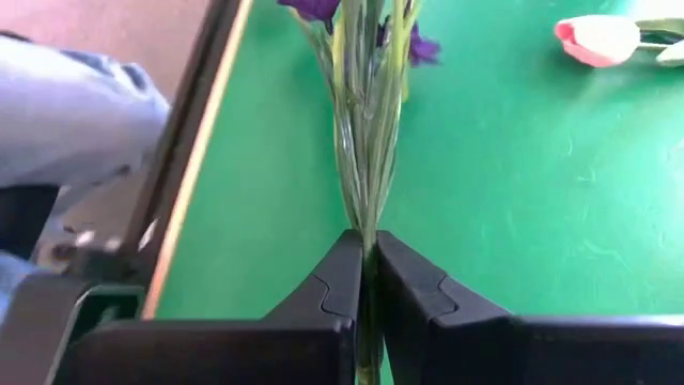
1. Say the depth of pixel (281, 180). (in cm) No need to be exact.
21
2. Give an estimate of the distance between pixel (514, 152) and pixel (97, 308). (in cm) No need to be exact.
24
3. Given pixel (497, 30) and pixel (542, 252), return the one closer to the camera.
pixel (542, 252)
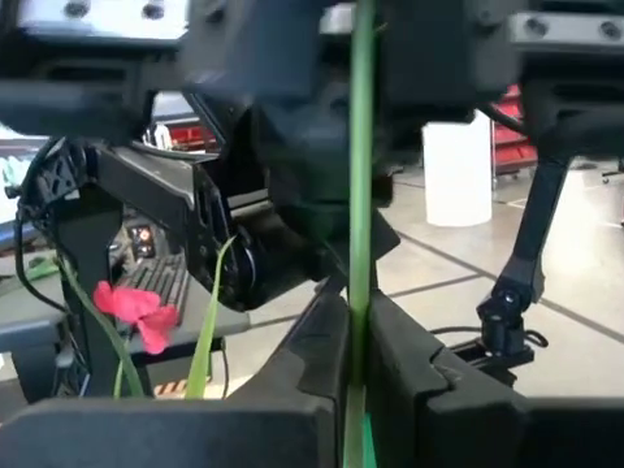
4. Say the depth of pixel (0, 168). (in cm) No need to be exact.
85
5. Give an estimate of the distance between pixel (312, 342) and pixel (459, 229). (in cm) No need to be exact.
465
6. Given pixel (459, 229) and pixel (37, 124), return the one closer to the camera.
pixel (37, 124)
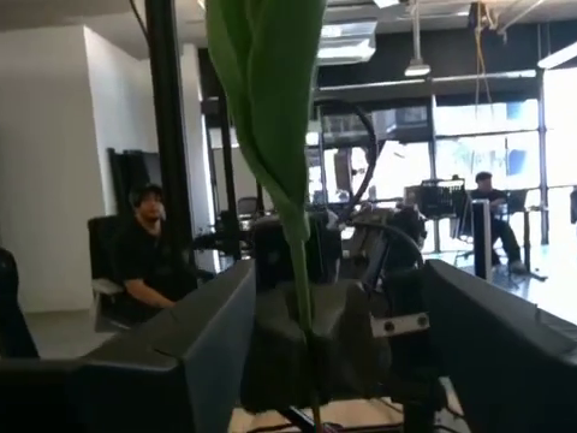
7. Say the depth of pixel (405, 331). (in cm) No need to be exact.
21
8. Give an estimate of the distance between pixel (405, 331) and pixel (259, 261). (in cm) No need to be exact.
9
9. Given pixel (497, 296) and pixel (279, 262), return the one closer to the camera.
pixel (497, 296)
